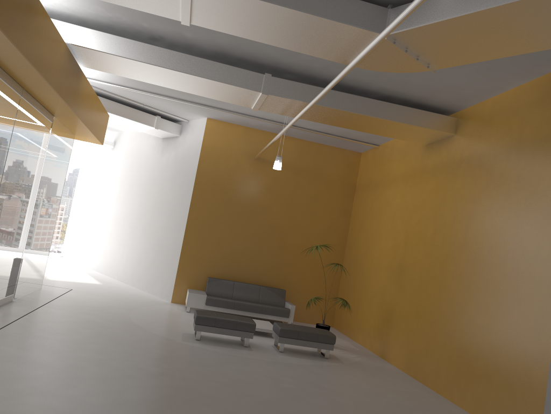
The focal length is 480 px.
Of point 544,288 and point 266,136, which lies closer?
point 544,288

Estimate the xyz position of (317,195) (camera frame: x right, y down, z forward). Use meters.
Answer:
(1.05, -0.28, 12.05)

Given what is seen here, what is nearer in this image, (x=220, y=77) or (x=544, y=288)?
(x=544, y=288)

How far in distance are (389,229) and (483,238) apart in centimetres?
314

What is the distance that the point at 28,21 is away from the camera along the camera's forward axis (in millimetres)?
5234

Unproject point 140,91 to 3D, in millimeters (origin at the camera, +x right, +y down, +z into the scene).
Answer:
(-2899, -2461, 10222)

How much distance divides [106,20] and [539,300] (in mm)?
6838

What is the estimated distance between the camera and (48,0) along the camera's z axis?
662 cm

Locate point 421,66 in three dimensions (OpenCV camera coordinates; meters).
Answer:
(1.73, -1.67, 5.65)

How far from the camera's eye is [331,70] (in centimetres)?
731

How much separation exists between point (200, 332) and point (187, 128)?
6107mm

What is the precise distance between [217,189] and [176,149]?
1799 millimetres

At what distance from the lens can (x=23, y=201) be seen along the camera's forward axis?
25.6 feet

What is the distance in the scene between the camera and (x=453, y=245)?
293 inches

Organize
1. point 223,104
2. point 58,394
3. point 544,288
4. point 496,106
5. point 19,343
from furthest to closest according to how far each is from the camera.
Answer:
point 223,104 → point 496,106 → point 19,343 → point 544,288 → point 58,394

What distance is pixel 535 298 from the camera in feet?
18.3

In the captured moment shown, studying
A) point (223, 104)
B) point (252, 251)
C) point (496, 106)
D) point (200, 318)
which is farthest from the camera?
point (252, 251)

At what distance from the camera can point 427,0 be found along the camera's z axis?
474 cm

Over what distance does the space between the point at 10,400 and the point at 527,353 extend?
5.40m

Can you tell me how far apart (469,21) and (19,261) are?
25.2 ft

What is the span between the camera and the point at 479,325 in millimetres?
6480

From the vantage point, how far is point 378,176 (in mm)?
10978

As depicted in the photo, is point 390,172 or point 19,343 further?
point 390,172
